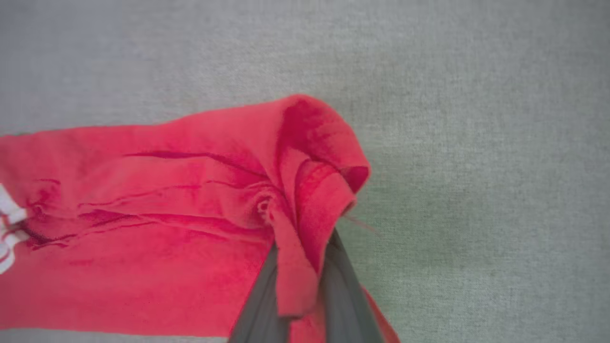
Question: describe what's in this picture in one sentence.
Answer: a crumpled red piece of fabric with a bit of white at the left edge lies on a plain greyish surface, with dark gripper fingers at the bottom.

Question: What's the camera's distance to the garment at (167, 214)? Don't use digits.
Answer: Fifteen centimetres

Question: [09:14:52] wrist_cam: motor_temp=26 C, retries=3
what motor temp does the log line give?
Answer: 26 c

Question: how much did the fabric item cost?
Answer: i can't tell its price from a photo.

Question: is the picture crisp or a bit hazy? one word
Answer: hazy

